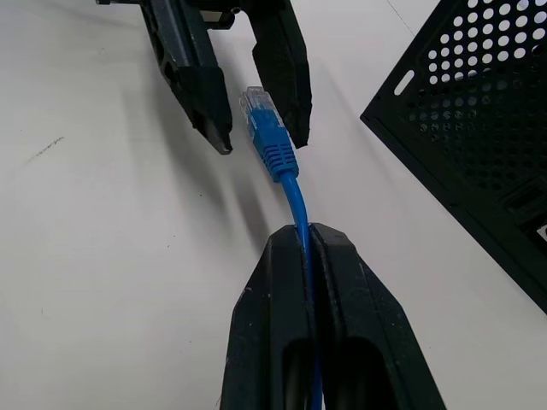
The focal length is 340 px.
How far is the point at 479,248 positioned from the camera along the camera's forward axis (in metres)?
0.23

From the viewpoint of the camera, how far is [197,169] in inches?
7.04

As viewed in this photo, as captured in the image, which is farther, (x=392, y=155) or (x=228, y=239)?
(x=392, y=155)

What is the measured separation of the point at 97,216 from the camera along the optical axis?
14.7 centimetres

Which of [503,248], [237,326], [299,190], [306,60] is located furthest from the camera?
[503,248]

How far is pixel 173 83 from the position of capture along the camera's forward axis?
0.12m

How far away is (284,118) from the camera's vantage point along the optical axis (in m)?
0.16

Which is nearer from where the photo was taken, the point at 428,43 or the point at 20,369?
the point at 20,369

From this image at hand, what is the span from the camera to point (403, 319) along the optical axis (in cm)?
6.5

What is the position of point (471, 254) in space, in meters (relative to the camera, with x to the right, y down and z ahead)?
(0.132, 0.032, 0.220)

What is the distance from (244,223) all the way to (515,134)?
160 millimetres

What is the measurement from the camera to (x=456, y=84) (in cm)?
19.8

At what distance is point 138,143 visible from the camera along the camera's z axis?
0.17 meters

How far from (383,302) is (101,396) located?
10.4cm

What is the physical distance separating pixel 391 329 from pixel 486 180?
190 millimetres

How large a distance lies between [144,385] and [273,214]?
97 millimetres

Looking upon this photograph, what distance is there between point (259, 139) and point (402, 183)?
0.484 ft

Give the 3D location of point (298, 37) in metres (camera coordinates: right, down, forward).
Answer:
(0.013, -0.076, 0.152)

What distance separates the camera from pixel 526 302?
0.21 meters

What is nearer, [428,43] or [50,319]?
[50,319]

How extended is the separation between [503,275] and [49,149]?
0.901ft

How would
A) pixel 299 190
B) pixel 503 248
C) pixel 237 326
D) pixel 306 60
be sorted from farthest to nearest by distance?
pixel 503 248, pixel 306 60, pixel 299 190, pixel 237 326

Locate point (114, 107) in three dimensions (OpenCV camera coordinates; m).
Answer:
(-0.085, -0.053, 0.182)
